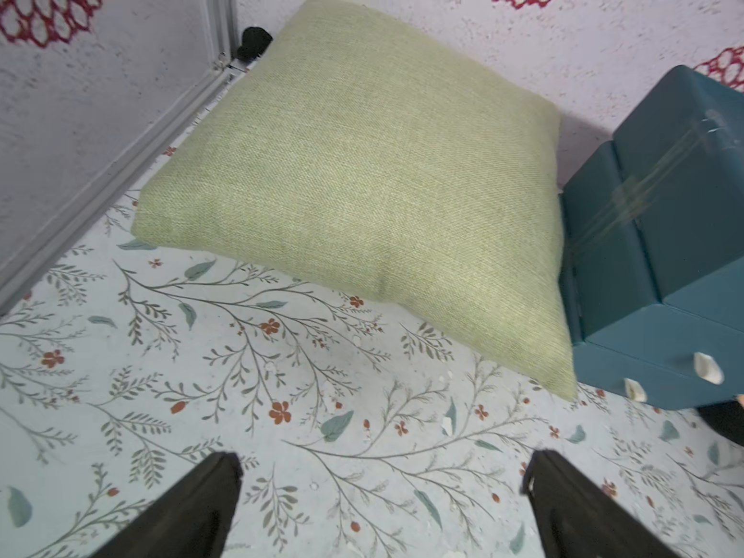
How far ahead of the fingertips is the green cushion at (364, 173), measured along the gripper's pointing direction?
18.8 centimeters
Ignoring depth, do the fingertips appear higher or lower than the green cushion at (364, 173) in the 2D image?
lower
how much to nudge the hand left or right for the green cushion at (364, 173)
2.1 centimeters left
